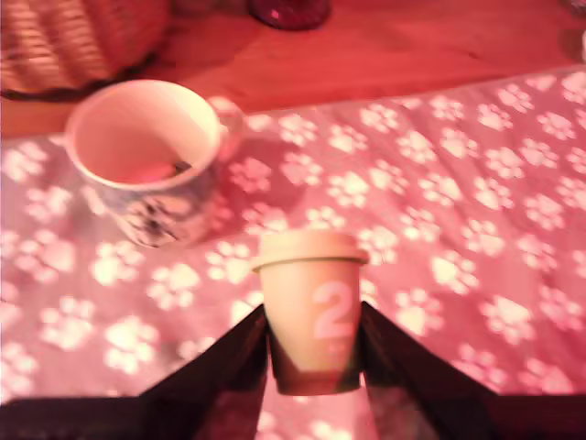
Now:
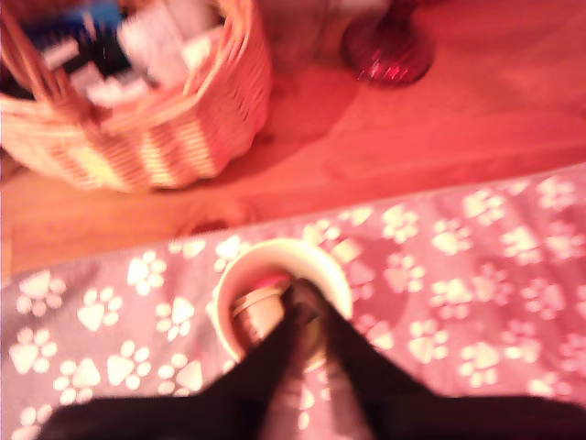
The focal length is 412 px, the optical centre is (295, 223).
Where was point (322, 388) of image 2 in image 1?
[210, 269]
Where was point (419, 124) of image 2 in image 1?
[319, 57]
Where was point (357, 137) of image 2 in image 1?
[259, 65]
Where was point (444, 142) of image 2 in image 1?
[342, 71]
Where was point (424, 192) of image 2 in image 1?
[323, 107]
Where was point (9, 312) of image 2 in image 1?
out of view
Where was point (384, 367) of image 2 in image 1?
on the gripper
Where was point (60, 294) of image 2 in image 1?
out of view
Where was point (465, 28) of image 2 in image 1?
out of view
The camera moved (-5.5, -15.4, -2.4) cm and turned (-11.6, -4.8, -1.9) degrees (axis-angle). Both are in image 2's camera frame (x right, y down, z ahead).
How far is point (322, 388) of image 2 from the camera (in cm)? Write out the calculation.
In image 1: (210, 269)
Lens distortion: small
Without the rotation = (210, 269) rotated by (11.6, 4.8, 1.9) degrees = (246, 183)
Shift in y = 183 − 388 = -205 px
Pixels from centre = 183 − 223 = -40 px
Depth = (focal length × move down − pixels from centre × move ahead) / shift = (412 × (-15.4) − (-40) × (-2.4)) / (-205) = (-6344.8 − 96) / (-205) = -6440.8 / (-205) = 31.4 cm
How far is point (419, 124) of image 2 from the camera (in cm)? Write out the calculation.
In image 1: (319, 57)
Lens distortion: small
Without the rotation = (319, 57) rotated by (11.6, 4.8, 1.9) degrees = (366, -51)
Shift in y = -51 − 124 = -175 px
Pixels from centre = -51 − 223 = -274 px
Depth = (focal length × move down − pixels from centre × move ahead) / shift = (412 × (-15.4) − (-274) × (-2.4)) / (-175) = (-6344.8 − 657.6) / (-175) = -7002.4 / (-175) = 40.0 cm
